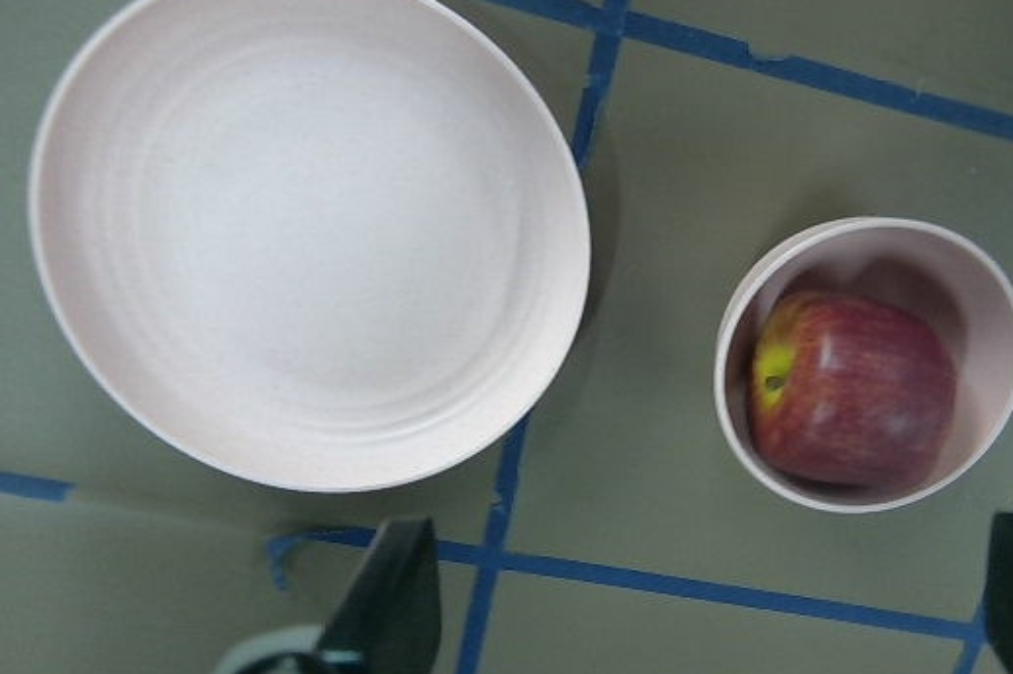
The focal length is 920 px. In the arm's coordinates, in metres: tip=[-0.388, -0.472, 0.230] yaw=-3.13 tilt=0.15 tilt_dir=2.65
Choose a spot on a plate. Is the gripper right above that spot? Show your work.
Plate: at (310, 210)
Where the gripper would land: (611, 263)
Gap right in the image ~ -0.117 m
Gap up in the image ~ 0.027 m
Image right, in the arm's axes = (cos(yaw), sin(yaw)) = (cos(-3.13), sin(-3.13)) = (-1.000, -0.012)
Image up, in the arm's axes = (-sin(yaw), cos(yaw)) = (0.012, -1.000)
Move = gap right * image right + gap up * image up = -0.117 * (-1.000, -0.012) + 0.027 * (0.012, -1.000) = (0.117, -0.026) m
Goal = tip + move = (-0.388, -0.472) + (0.117, -0.026) = (-0.271, -0.498) m
Length of the move = sqrt(0.117**2 + (-0.026)**2) = 0.120 m
Lined up (within 0.02 m)? 0.120 >= 0.02, so no
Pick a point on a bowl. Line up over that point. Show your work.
Bowl: at (916, 265)
Where the gripper would land: (611, 263)
Gap right in the image ~ 0.120 m
Gap up in the image ~ 0.000 m
Image right, in the arm's axes = (cos(yaw), sin(yaw)) = (cos(-3.13), sin(-3.13)) = (-1.000, -0.012)
Image up, in the arm's axes = (-sin(yaw), cos(yaw)) = (0.012, -1.000)
Move = gap right * image right + gap up * image up = 0.120 * (-1.000, -0.012) + 0.000 * (0.012, -1.000) = (-0.120, -0.001) m
Goal = tip + move = (-0.388, -0.472) + (-0.120, -0.001) = (-0.508, -0.473) m
Length of the move = sqrt((-0.120)**2 + (-0.001)**2) = 0.120 m
Lined up already (within 0.02 m)? 0.120 >= 0.02, so no
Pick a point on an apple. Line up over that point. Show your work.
Apple: at (851, 381)
Where the gripper would land: (611, 263)
Gap right in the image ~ 0.082 m
Gap up in the image ~ -0.032 m
Image right, in the arm's axes = (cos(yaw), sin(yaw)) = (cos(-3.13), sin(-3.13)) = (-1.000, -0.012)
Image up, in the arm's axes = (-sin(yaw), cos(yaw)) = (0.012, -1.000)
Move = gap right * image right + gap up * image up = 0.082 * (-1.000, -0.012) + (-0.032) * (0.012, -1.000) = (-0.082, 0.031) m
Goal = tip + move = (-0.388, -0.472) + (-0.082, 0.031) = (-0.470, -0.441) m
Length of the move = sqrt((-0.082)**2 + 0.031**2) = 0.088 m
Lined up already (within 0.02 m)? 0.088 >= 0.02, so no
